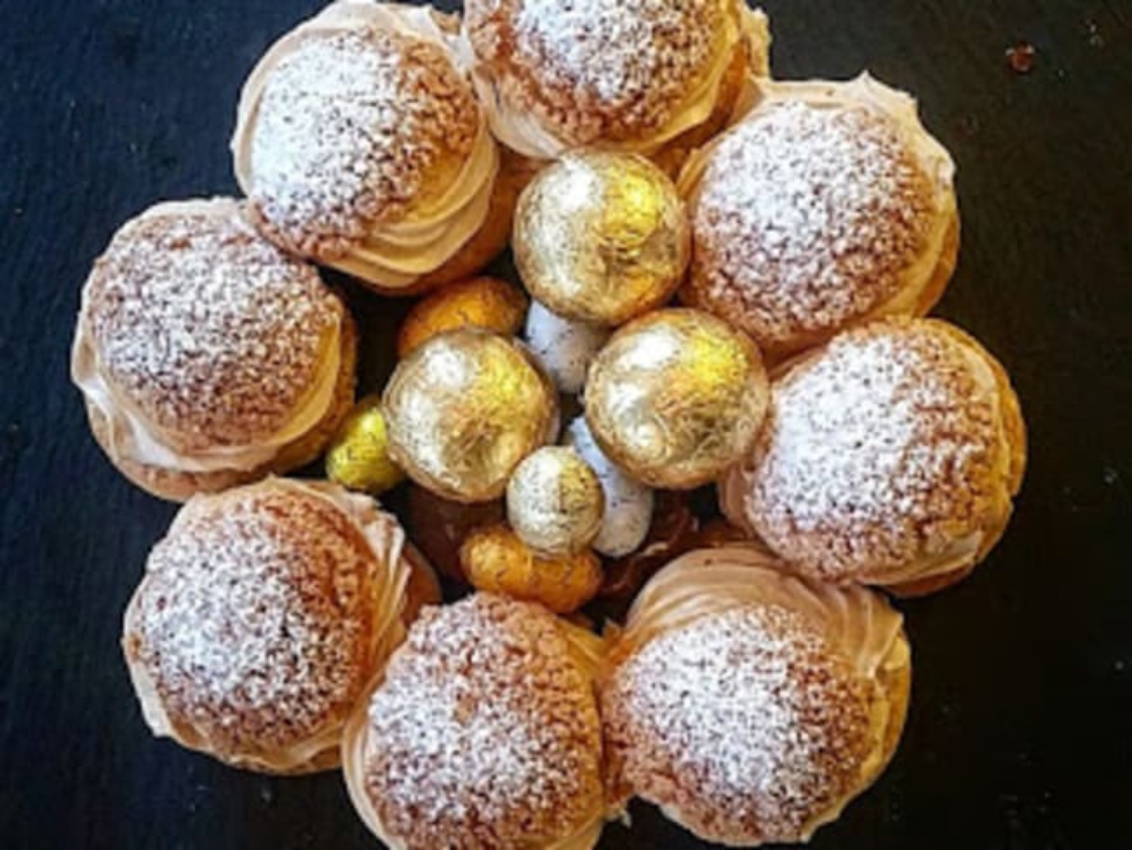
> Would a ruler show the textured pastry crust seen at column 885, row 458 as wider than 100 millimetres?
No
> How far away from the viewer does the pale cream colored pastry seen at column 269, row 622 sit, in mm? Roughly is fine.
The depth is 505 millimetres.
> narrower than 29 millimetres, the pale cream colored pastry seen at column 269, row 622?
No
